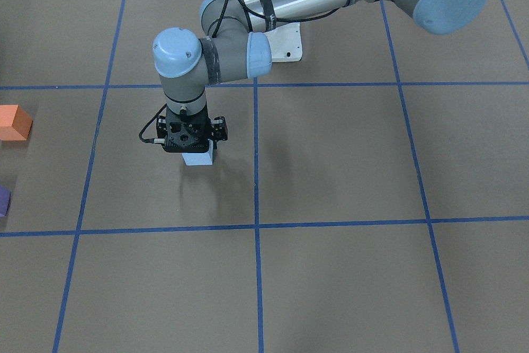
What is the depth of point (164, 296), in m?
0.76
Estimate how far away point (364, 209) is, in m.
0.86
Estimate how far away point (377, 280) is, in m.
0.79
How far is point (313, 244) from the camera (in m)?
0.82
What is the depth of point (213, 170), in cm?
88.6
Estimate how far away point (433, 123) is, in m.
0.97
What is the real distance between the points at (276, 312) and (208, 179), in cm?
34.3
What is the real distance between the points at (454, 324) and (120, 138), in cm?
87.8
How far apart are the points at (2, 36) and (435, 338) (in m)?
1.34
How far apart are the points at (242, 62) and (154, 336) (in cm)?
55.7
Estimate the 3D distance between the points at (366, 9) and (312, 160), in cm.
55.8
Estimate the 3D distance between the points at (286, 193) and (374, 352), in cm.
38.7
